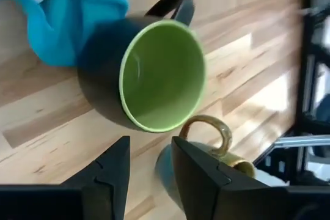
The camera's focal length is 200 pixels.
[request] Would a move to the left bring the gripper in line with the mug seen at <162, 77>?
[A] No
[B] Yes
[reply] A
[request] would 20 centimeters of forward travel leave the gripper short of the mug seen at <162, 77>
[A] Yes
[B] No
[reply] B
